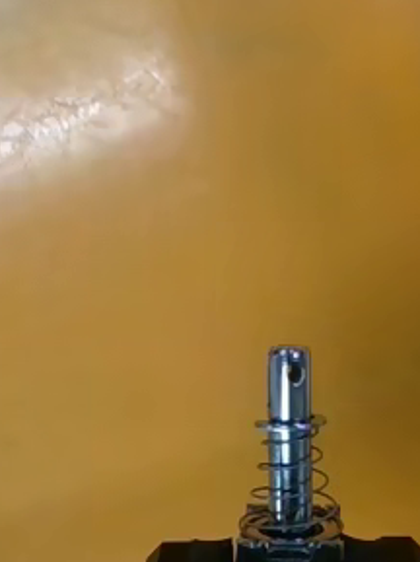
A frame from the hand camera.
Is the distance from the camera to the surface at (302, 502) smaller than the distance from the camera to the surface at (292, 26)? yes
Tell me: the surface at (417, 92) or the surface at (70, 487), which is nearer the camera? surface at (417, 92)
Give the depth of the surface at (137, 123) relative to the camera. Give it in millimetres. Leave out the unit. 217
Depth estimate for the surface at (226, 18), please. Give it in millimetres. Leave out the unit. 207
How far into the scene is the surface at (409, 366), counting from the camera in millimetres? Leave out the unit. 229
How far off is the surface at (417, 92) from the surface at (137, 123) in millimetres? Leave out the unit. 80
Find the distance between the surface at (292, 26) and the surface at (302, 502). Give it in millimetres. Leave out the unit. 144
